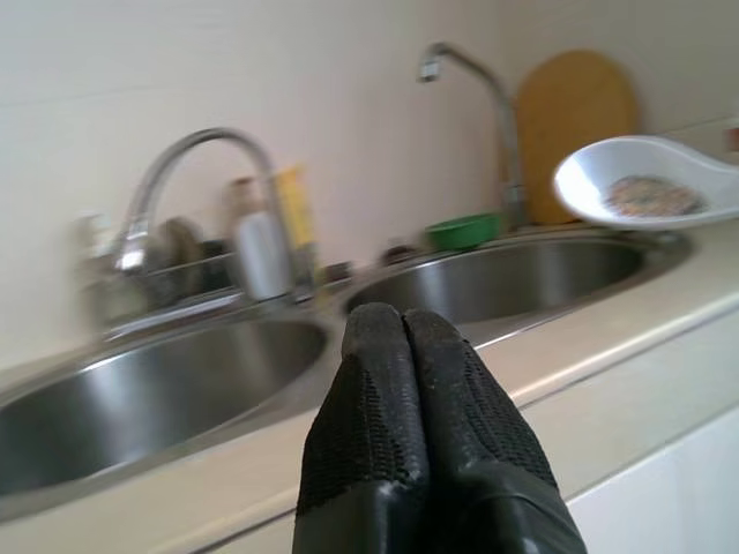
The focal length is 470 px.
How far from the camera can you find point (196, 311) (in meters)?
0.663

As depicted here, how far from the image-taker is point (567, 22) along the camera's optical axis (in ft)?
2.637

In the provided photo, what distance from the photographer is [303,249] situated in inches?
26.02

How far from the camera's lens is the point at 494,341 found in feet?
1.118

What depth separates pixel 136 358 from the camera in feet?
1.971

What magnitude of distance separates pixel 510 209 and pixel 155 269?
592mm

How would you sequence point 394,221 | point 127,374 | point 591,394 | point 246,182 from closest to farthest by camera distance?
1. point 591,394
2. point 127,374
3. point 246,182
4. point 394,221

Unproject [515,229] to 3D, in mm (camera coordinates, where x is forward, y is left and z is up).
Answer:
(850, -257, 86)

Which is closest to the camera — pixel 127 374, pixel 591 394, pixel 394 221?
pixel 591 394

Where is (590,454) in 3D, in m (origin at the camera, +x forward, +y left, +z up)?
(0.275, -0.128, -0.104)

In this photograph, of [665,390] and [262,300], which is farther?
[262,300]

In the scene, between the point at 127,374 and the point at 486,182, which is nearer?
the point at 127,374

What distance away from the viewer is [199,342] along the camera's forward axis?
2.068ft

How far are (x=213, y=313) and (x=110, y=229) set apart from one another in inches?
7.14

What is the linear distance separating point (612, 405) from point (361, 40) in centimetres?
74.7

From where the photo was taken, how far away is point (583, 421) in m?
0.270

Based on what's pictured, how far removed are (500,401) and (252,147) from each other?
0.625 metres

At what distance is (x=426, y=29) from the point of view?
85.1 centimetres

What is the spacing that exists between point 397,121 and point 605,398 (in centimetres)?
67.0

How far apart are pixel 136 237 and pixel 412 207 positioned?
1.655ft

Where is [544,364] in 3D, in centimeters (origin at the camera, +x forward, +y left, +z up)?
(28.4, -10.4, -5.3)

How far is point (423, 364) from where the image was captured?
7.2 cm
